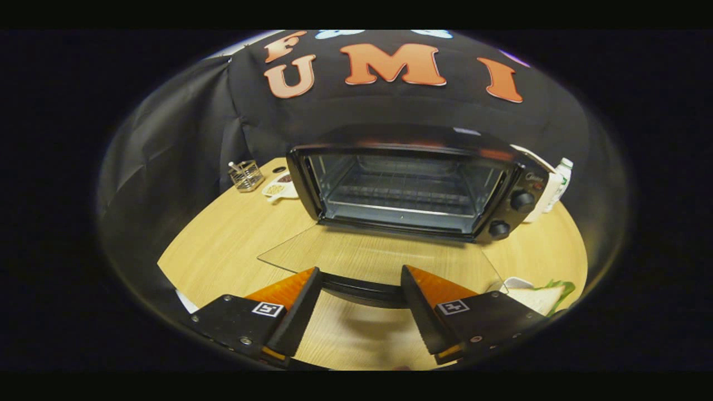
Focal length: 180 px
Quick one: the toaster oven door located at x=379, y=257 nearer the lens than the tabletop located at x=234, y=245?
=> Yes
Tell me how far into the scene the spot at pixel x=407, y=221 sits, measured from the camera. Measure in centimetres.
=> 32.9 cm
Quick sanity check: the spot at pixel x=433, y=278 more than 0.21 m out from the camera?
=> No
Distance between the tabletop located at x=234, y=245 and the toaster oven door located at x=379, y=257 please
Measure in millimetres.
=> 371 mm
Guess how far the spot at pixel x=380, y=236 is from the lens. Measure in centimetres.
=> 35.1 cm
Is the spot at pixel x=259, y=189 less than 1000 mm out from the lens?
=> Yes
